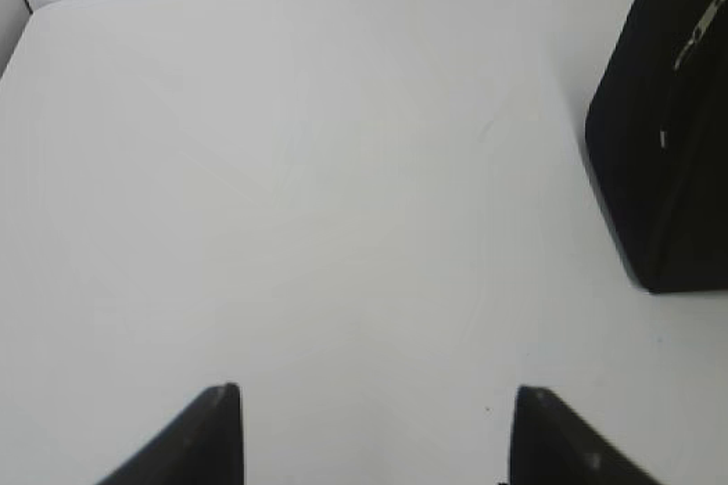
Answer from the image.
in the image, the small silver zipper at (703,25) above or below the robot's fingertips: above
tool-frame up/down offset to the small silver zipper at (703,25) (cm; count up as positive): 6.2
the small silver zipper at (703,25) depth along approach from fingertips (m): 0.221
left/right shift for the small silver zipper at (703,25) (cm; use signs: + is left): -14.7
